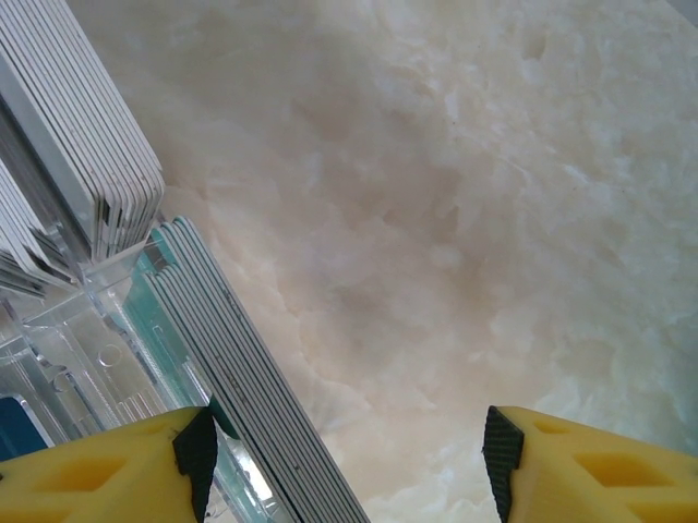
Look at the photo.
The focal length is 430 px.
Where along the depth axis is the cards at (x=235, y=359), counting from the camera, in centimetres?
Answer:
9.1 cm.
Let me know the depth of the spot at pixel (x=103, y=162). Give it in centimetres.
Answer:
8.0 cm.
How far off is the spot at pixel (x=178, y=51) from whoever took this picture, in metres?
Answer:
0.193 m.
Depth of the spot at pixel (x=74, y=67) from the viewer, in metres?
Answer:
0.080 m.
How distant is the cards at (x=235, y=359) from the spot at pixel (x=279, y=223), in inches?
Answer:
4.6 in.
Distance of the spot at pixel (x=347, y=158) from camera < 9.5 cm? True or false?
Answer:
False.
